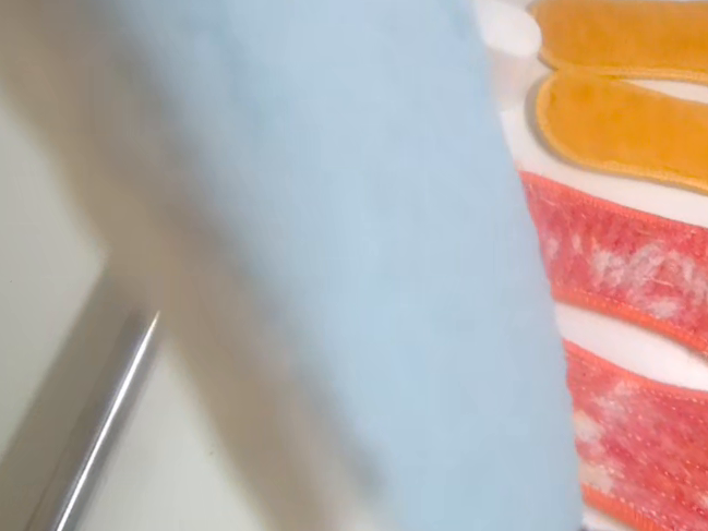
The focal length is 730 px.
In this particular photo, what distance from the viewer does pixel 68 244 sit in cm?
33.5

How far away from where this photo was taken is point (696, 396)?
31.1 cm

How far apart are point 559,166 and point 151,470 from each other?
21.4 cm

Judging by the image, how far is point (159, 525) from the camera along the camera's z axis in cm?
29.5

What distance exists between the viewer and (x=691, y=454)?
0.30m

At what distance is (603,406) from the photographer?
30.8cm

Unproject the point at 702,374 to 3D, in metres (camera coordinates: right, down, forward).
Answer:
(0.162, 0.050, 0.322)

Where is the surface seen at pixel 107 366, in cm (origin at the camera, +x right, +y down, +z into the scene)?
(-8.5, 3.2, 31.6)

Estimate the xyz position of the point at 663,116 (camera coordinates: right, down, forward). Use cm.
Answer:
(17.1, -7.6, 37.3)

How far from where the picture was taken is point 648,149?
1.193ft

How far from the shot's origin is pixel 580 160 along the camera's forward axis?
1.180 ft

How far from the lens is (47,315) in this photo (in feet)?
1.06

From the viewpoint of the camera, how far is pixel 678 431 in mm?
305
